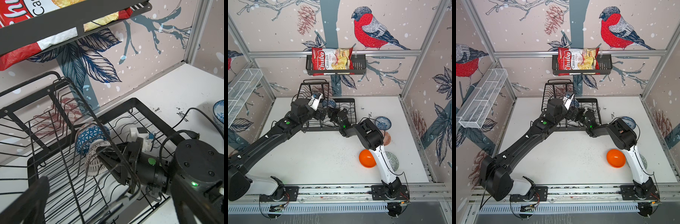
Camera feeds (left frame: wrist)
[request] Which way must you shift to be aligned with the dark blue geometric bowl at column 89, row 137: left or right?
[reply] I'm going with left.
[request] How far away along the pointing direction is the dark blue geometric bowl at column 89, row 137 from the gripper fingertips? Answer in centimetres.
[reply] Approximately 21.9 cm.
